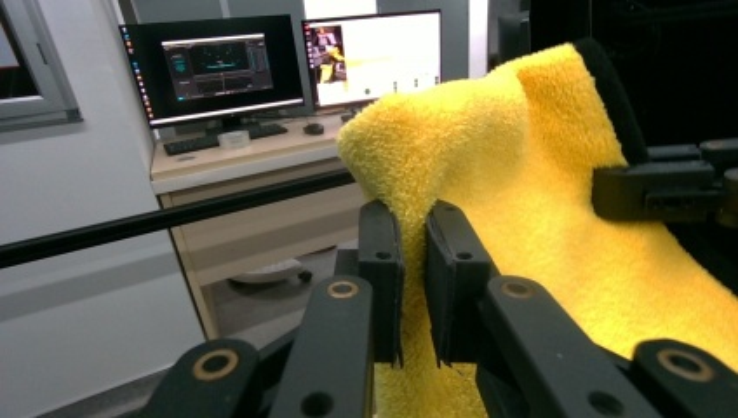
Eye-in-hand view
1. Does the desk near (260, 157) lie farther from the camera than pixel (107, 162)?
Yes.
2. Work out how far the yellow towel near (523, 175) is from the camera's viewpoint. In inches, please.
6.0 inches.
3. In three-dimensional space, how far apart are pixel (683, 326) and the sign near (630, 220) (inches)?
I don't see a sign.
